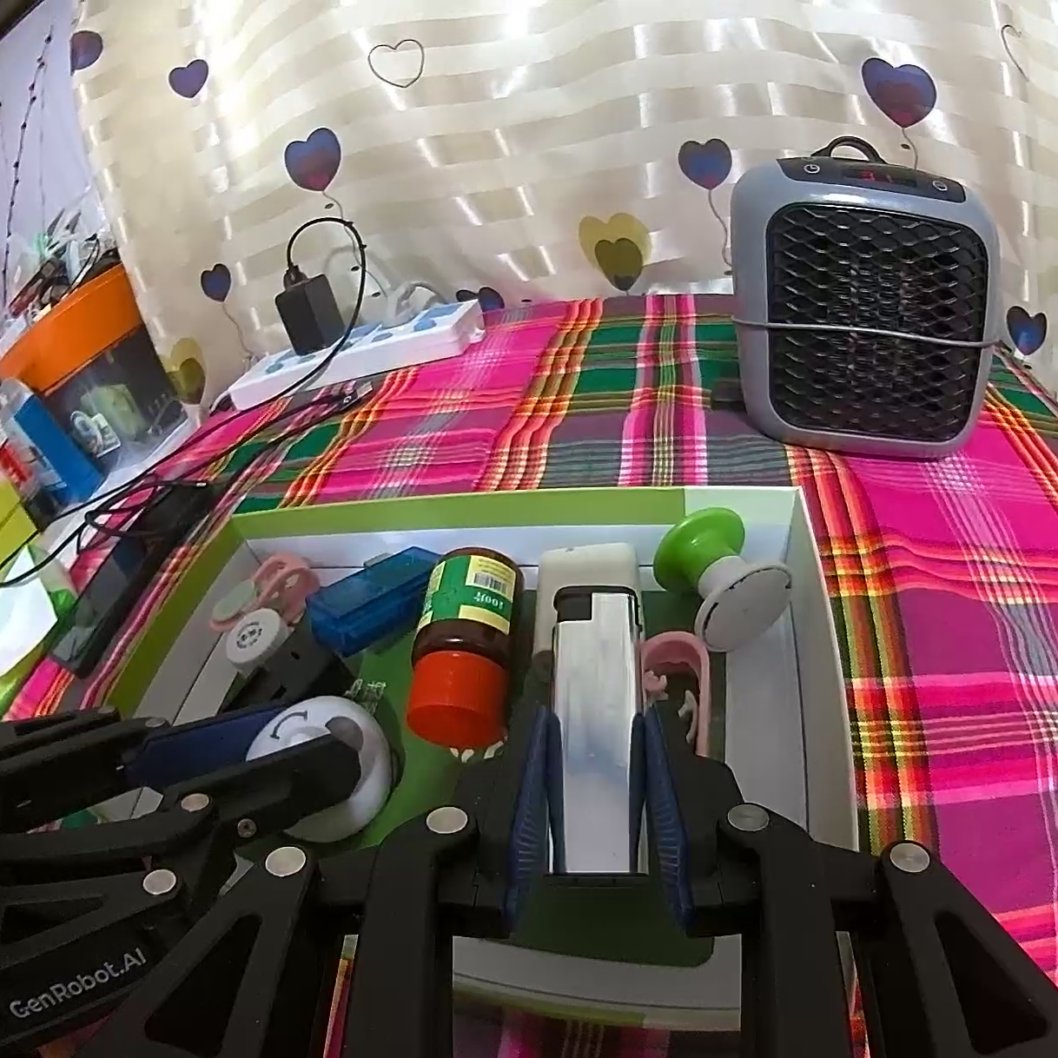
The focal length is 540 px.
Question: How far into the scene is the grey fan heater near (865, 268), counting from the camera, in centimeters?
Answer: About 15.7 centimeters.

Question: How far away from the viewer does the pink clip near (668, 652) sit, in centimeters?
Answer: The pink clip near (668, 652) sits about 14.5 centimeters away.

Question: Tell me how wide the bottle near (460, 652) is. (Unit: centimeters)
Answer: Somewhere near 2.8 centimeters.

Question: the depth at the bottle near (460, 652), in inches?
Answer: 5.5 inches.

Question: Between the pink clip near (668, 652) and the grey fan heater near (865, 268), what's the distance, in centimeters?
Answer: About 16.1 centimeters.

